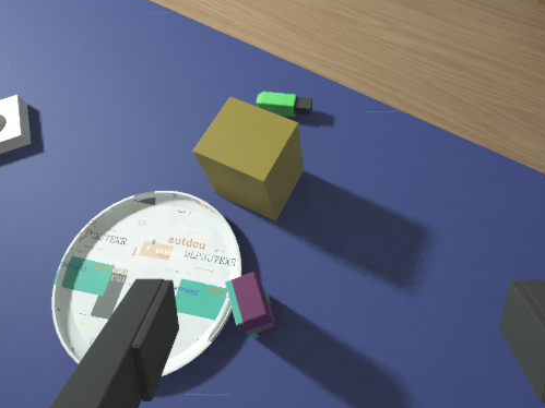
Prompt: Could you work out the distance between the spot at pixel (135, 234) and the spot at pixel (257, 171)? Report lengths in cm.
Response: 14.9 cm.

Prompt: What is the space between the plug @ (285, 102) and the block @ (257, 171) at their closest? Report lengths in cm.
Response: 4.2 cm.

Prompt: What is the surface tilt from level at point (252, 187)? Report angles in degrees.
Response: 90°.

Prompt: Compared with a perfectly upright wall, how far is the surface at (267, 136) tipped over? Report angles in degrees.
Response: 90°.

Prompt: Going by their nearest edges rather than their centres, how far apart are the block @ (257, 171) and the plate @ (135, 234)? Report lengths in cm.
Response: 1.4 cm.

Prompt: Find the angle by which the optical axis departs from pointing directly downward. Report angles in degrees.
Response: 24°.

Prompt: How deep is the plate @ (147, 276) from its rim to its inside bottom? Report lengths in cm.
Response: 1.0 cm.

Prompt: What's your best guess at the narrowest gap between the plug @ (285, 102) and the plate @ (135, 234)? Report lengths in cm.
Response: 11.5 cm.

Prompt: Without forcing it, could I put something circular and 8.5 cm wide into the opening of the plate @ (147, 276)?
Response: Yes.

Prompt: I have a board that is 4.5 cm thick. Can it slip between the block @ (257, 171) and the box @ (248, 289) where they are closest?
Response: Yes.

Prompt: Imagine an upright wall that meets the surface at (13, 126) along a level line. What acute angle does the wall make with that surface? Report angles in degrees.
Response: 89°.

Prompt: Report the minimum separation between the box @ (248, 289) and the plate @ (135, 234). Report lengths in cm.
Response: 0.4 cm.

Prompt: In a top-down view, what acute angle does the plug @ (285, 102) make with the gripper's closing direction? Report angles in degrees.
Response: 9°.

